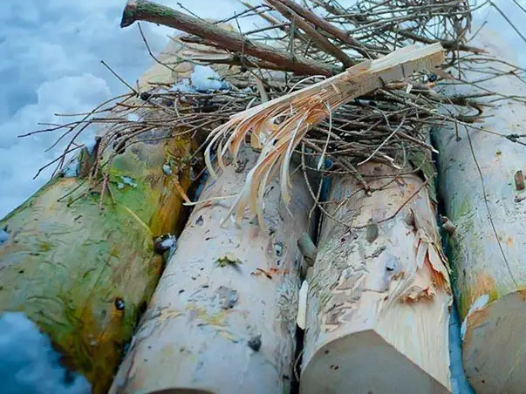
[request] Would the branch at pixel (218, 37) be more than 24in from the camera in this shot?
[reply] Yes
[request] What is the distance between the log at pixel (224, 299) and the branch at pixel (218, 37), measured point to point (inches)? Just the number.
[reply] 10.6
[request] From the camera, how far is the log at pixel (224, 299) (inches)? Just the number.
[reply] 32.0
